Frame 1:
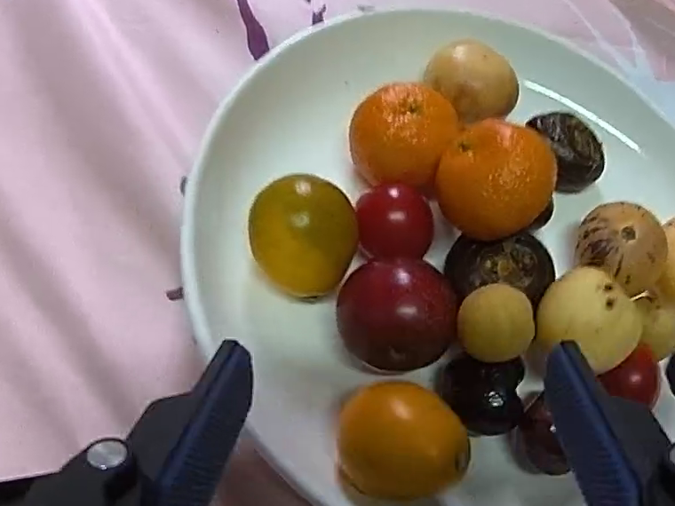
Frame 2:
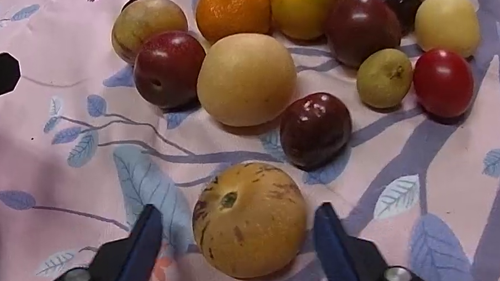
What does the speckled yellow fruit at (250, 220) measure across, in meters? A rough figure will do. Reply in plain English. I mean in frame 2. Measured across, the speckled yellow fruit at (250, 220) comes to 0.04 m.
